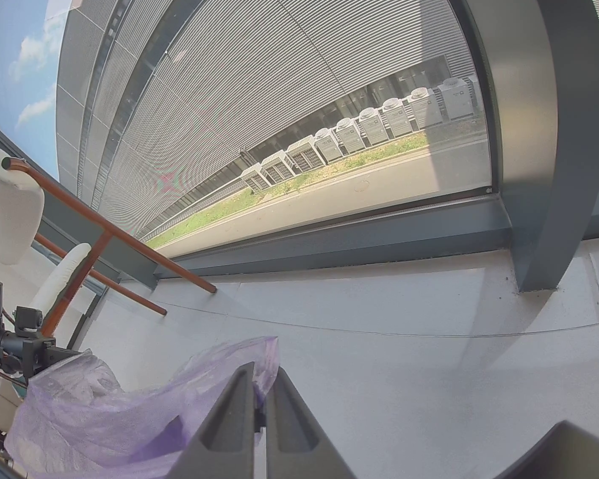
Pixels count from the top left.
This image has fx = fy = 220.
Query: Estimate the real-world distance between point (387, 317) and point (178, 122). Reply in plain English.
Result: approx 0.570 m
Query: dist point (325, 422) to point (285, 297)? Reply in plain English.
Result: The distance is about 0.281 m.
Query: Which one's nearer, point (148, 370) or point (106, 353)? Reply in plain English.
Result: Point (148, 370) is closer.
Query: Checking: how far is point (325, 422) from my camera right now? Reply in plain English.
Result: Roughly 0.287 m from the viewpoint.
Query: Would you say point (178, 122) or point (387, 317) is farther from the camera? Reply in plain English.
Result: Point (178, 122) is further.
